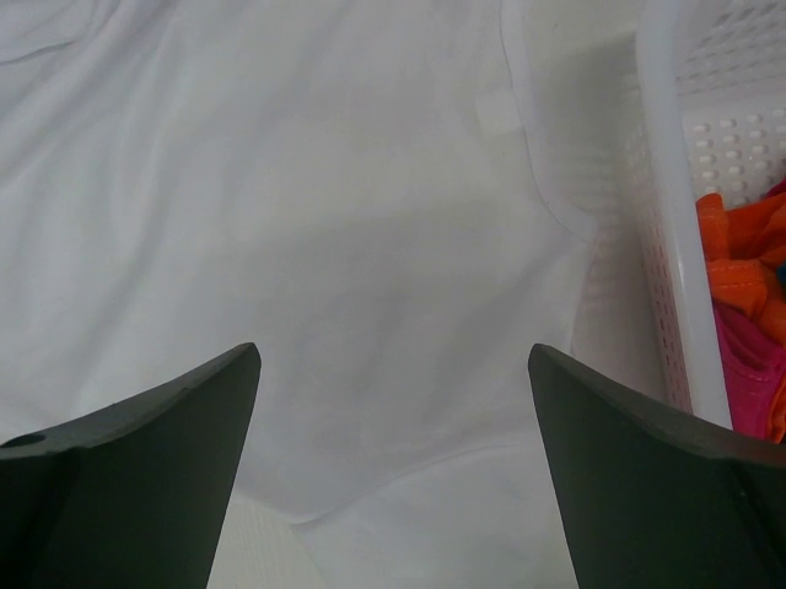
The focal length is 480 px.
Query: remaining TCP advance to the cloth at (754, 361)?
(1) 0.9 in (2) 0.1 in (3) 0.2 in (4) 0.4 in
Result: (1) 0.9 in
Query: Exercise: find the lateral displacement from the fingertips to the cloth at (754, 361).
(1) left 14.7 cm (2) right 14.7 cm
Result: (2) right 14.7 cm
